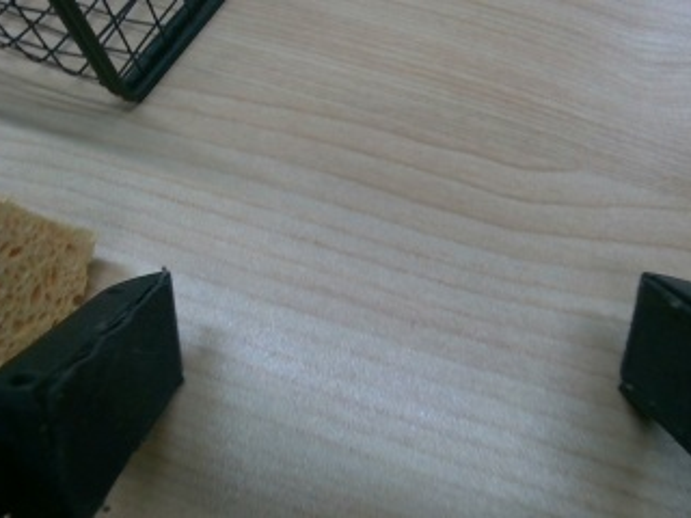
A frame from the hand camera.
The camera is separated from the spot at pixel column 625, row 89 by 13.0 cm.
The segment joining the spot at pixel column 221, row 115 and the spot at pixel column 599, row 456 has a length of 12.1 cm.
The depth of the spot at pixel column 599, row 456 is 8.9 cm.
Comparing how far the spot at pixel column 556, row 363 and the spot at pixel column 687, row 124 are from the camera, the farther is the spot at pixel column 687, row 124.
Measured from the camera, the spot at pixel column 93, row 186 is 12.1 cm away.
